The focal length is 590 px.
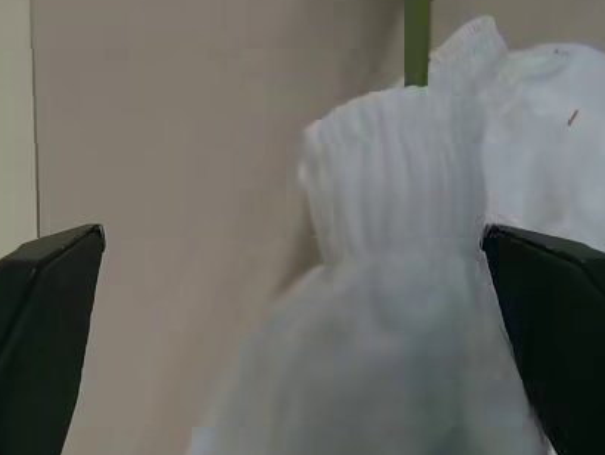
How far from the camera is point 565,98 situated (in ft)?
0.824

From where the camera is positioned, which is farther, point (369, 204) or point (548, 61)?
point (548, 61)

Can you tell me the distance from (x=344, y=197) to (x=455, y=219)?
0.77 inches

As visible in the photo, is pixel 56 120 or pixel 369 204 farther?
pixel 56 120

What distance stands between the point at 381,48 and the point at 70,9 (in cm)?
19.7

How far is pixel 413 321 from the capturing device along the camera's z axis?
0.325 feet

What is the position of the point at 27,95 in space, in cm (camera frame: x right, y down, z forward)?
(-16.2, -7.8, 32.6)

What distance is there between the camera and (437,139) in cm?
10.9

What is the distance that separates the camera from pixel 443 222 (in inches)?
4.13

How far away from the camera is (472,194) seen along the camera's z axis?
0.109 meters

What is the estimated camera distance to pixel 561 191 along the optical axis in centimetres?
24.2

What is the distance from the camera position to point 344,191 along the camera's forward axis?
10.8 cm

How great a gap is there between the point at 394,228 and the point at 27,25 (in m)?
0.333

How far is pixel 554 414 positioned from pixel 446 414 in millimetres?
16

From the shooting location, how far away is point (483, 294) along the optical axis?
0.099 metres

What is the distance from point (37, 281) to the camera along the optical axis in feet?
0.231

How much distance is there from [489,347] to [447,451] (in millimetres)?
17

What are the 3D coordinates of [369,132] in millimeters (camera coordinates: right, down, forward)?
(12, -18, 110)

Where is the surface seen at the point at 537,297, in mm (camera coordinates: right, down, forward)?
(35, 10, 91)
